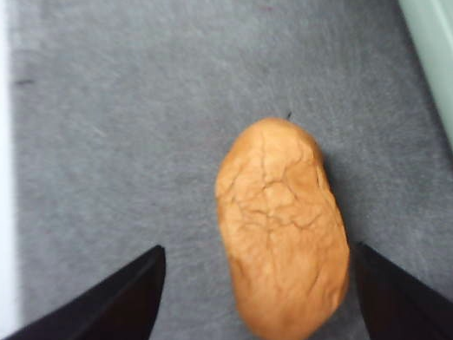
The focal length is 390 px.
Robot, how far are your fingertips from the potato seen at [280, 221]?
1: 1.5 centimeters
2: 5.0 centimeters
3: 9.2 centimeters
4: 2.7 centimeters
4
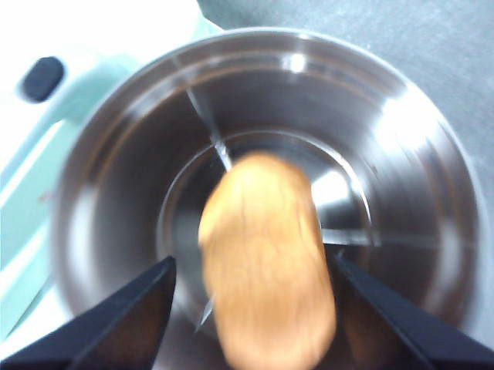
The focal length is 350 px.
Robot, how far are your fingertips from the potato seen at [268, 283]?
0.8 centimeters
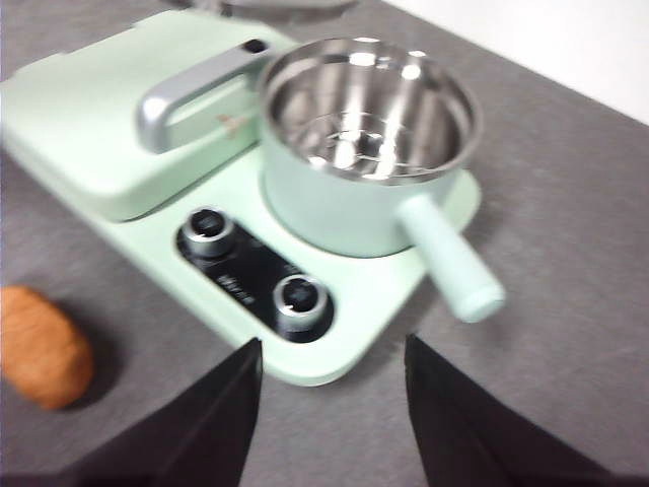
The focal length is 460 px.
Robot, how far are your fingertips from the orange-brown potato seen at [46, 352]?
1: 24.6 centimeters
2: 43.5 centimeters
1
